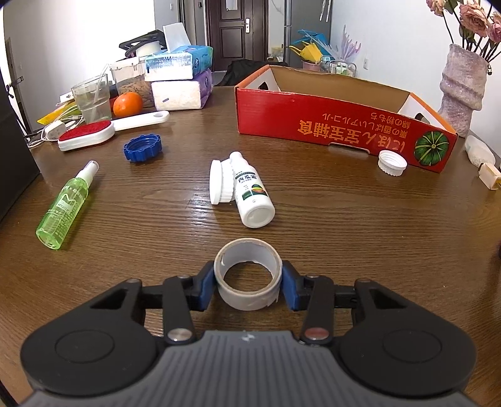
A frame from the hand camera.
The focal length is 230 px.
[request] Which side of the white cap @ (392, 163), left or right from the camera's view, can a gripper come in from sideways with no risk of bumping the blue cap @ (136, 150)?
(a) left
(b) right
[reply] (b) right
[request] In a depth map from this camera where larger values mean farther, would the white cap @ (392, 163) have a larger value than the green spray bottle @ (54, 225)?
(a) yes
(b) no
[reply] (a) yes
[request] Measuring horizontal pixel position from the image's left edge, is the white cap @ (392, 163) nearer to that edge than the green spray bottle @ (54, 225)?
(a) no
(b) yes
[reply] (a) no
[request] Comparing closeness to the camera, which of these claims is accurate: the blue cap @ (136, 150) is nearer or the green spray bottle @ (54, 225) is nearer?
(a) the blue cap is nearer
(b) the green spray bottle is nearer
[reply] (b) the green spray bottle is nearer
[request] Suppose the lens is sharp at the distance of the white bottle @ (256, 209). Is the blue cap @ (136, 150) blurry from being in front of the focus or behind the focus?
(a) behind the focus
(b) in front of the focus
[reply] (a) behind the focus
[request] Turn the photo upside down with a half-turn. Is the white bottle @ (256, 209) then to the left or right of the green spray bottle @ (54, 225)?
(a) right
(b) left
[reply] (b) left
